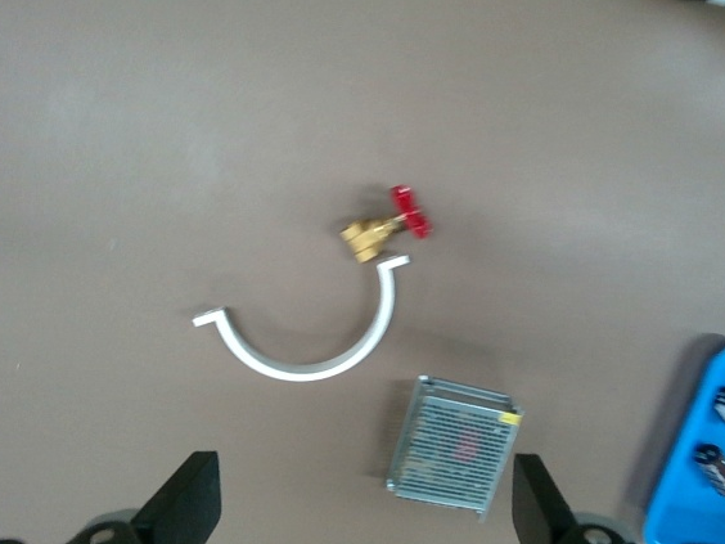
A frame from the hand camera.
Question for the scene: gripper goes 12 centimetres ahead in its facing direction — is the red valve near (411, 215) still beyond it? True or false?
True
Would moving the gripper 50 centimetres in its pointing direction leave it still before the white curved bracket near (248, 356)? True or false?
False
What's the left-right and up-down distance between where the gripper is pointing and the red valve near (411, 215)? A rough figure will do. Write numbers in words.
Two centimetres to the right / ten centimetres up
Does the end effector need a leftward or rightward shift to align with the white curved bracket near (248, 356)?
Left
